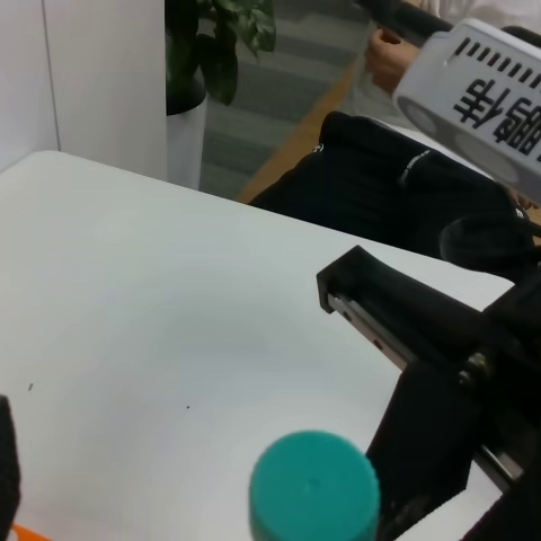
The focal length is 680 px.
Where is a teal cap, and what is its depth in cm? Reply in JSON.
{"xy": [315, 487], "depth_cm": 11.5}
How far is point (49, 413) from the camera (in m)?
0.522
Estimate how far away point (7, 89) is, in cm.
74.9
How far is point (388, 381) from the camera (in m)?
0.591
